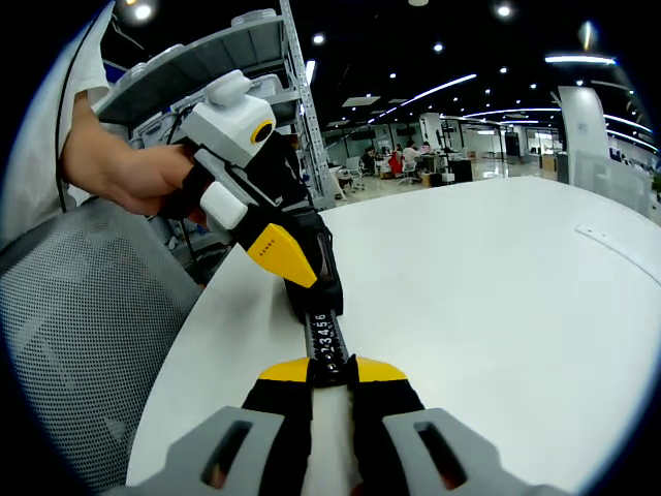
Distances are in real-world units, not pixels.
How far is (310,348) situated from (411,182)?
497.7cm

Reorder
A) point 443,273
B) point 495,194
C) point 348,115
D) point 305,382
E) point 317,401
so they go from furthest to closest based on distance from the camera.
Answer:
point 348,115 → point 495,194 → point 443,273 → point 317,401 → point 305,382

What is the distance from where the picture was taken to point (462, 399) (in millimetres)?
83

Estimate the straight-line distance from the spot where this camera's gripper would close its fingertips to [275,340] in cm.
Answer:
6.3

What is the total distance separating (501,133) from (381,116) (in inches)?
141.26

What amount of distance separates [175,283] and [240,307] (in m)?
0.12

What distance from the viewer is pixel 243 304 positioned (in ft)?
0.72

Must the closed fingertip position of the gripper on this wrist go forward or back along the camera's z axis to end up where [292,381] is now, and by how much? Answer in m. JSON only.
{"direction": "back", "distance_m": 0.046}

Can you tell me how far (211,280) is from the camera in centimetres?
30.0

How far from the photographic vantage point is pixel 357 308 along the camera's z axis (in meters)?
0.18

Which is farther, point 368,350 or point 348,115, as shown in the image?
point 348,115

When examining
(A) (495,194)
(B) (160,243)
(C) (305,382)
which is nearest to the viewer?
(C) (305,382)

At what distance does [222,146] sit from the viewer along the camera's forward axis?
0.14 metres

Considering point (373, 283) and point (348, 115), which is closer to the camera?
point (373, 283)

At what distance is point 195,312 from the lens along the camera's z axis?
8.70 inches

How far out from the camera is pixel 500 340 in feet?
0.35

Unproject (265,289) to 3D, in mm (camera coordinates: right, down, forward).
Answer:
(-78, 39, 240)

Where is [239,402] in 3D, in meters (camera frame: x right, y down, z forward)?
(-0.062, 0.095, 0.108)

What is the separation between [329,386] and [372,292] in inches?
3.94

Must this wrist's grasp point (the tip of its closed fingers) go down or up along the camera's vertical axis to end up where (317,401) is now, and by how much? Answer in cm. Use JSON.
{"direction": "down", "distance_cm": 2.2}

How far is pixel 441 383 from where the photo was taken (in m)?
0.10

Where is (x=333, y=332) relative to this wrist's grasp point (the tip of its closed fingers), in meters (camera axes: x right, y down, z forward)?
(-0.005, -0.010, 0.015)

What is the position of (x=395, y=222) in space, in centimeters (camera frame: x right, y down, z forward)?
(10.2, -5.6, 35.6)

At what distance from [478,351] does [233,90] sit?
0.25 meters

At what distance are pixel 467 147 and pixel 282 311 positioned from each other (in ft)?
21.15

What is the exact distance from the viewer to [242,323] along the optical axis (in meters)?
0.19

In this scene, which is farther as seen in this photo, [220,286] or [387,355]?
[220,286]
